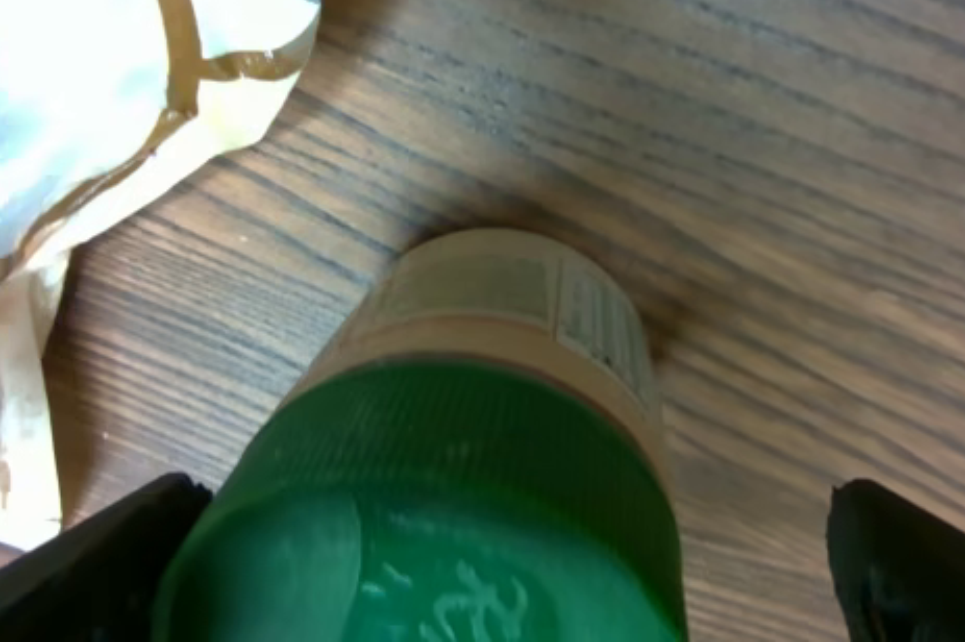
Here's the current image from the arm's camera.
(1) sideways + vertical offset from gripper axis to the small container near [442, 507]
Round it. Say it as you would aloud.
Solution: one centimetre to the left / two centimetres up
